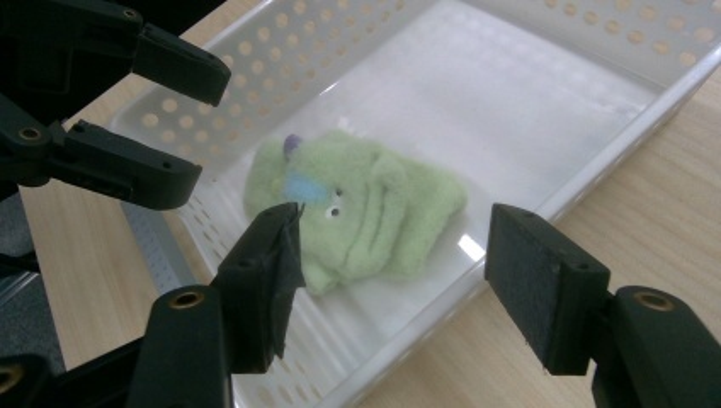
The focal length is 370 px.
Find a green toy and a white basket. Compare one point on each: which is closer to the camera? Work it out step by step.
Green toy: pixel (381, 199), depth ≈ 18.4 cm
White basket: pixel (517, 90), depth ≈ 24.3 cm
Compare the depths: 18.4 < 24.3
Answer: green toy
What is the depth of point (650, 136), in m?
0.208
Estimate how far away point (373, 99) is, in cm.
27.6
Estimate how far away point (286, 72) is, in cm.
26.7
